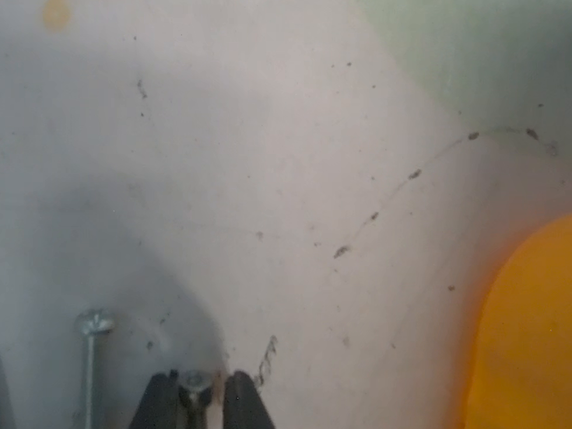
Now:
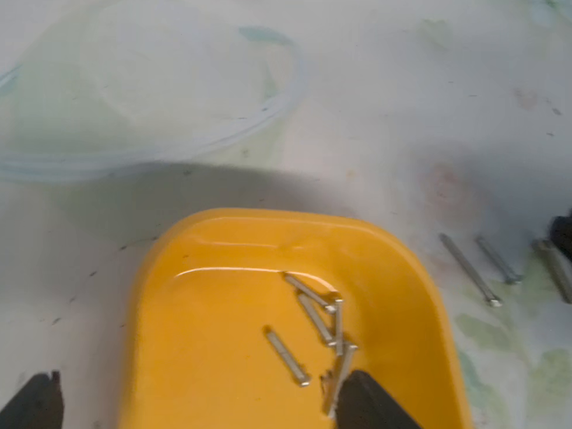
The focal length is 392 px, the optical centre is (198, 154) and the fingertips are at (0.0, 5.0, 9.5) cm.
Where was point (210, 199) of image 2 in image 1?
out of view
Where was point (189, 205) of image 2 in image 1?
out of view
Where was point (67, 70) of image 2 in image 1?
out of view
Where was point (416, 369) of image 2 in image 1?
out of view
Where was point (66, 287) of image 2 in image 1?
[365, 192]
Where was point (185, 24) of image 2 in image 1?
out of view
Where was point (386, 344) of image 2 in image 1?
out of view
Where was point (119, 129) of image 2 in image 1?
out of view
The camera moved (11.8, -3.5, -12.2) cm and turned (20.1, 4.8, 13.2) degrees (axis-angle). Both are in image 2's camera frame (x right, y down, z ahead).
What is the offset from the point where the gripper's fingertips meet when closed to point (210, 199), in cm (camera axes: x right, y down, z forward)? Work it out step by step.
Same point in image 1: out of view, so can't triangulate
Depth by eye ≈ 26.5 cm
Right of the camera ≈ 0.8 cm
Down from the camera ≈ 2.8 cm
Offset = (right, down, depth) − fingertips = (0.8, 2.8, 26.5) − (0.0, 5.0, 9.5) = (0.8, -2.2, 17.0) cm
Between the fingers? no
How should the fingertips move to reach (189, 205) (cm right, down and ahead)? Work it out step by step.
Same point in image 1: out of view, so can't triangulate
Depth by eye ≈ 25.9 cm
Right of the camera ≈ -0.6 cm
Down from the camera ≈ 3.1 cm
Offset = (right, down, depth) − fingertips = (-0.6, 3.1, 25.9) − (0.0, 5.0, 9.5) = (-0.6, -1.9, 16.4) cm
Between the fingers? no
